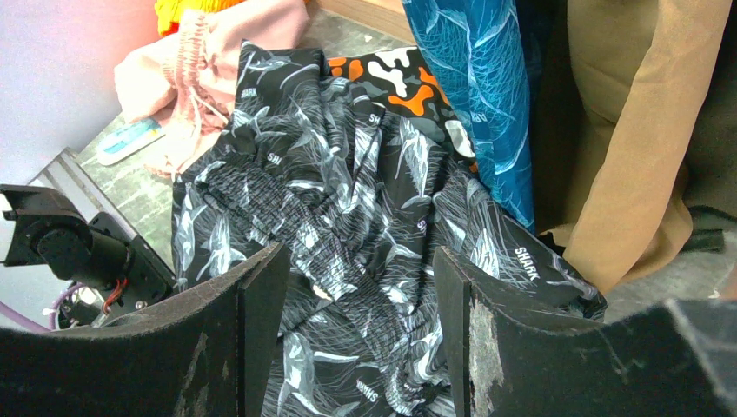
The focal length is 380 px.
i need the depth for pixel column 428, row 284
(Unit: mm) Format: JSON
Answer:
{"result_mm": 358}
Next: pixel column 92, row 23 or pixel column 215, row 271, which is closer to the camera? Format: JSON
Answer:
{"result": "pixel column 215, row 271"}
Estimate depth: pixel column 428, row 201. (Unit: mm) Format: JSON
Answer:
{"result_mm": 347}
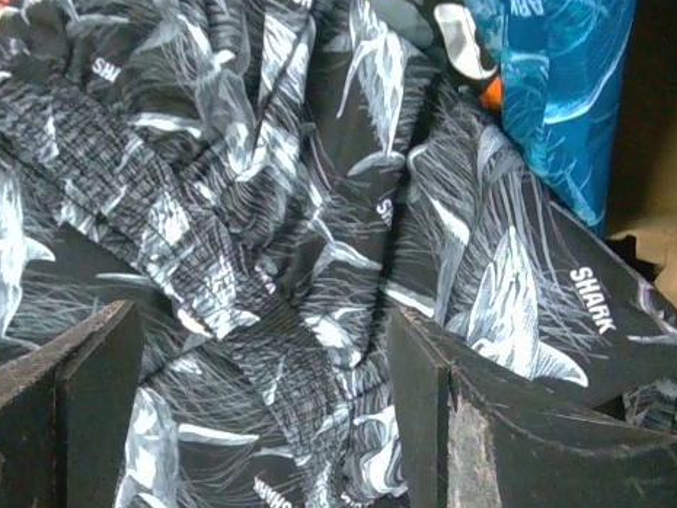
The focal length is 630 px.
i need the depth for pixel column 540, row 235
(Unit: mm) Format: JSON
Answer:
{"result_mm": 250}
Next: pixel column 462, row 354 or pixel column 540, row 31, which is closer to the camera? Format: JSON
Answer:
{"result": "pixel column 462, row 354"}
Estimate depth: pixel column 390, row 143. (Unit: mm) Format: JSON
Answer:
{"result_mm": 307}
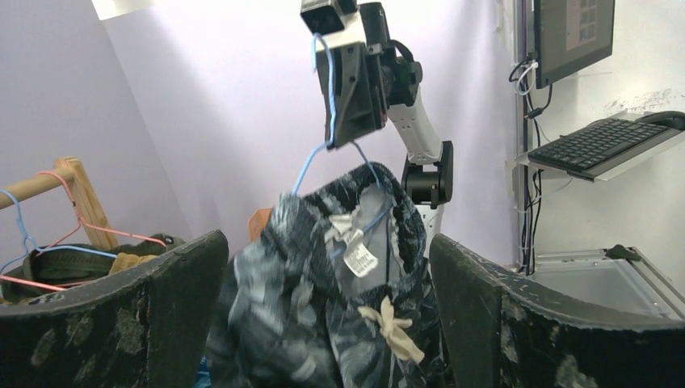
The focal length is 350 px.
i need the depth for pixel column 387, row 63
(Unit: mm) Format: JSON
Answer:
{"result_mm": 489}
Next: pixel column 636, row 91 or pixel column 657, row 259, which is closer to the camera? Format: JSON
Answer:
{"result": "pixel column 636, row 91"}
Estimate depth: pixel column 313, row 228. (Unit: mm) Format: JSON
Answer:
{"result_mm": 269}
